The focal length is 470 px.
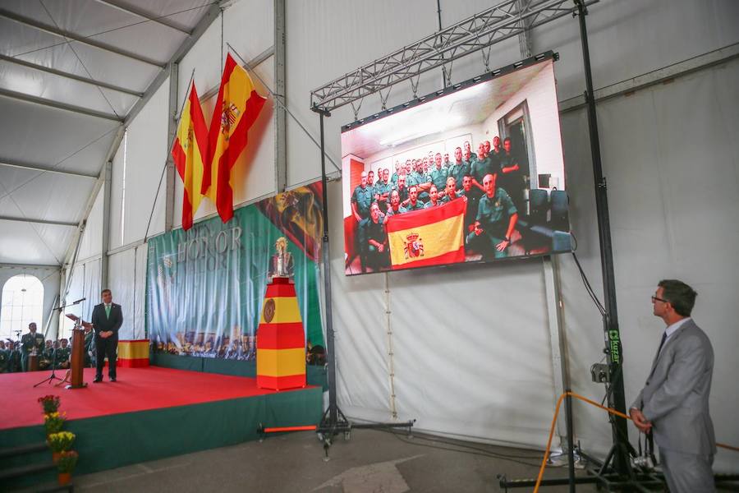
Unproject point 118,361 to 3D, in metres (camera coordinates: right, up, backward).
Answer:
(-4.99, -2.30, -9.34)

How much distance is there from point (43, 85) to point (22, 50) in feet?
3.72

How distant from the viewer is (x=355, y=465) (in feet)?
12.3

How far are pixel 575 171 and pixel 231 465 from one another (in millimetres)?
3711

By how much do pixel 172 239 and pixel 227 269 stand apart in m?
2.49

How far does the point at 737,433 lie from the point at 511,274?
6.11 ft

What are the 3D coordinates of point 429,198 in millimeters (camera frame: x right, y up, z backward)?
(567, 451, -4402)

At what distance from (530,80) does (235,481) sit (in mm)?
3808

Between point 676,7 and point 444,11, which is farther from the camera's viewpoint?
point 444,11

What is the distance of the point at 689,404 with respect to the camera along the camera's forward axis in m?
2.09

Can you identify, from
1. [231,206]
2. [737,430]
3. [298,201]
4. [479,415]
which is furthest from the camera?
[231,206]

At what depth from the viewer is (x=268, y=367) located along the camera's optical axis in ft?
16.9

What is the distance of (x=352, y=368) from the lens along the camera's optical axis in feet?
17.8

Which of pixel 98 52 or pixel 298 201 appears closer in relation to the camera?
pixel 298 201

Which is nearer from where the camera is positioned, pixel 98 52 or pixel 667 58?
pixel 667 58

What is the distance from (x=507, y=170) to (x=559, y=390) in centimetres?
183

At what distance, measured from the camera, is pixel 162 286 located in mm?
9352

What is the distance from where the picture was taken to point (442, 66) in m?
4.73

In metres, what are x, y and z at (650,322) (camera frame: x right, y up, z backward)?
(2.05, -0.55, -3.42)

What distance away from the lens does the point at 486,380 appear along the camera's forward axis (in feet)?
13.8

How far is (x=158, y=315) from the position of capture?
30.8 feet

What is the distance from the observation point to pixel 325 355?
5.64 metres

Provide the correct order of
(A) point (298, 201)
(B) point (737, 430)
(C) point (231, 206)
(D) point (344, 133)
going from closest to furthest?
(B) point (737, 430)
(D) point (344, 133)
(A) point (298, 201)
(C) point (231, 206)
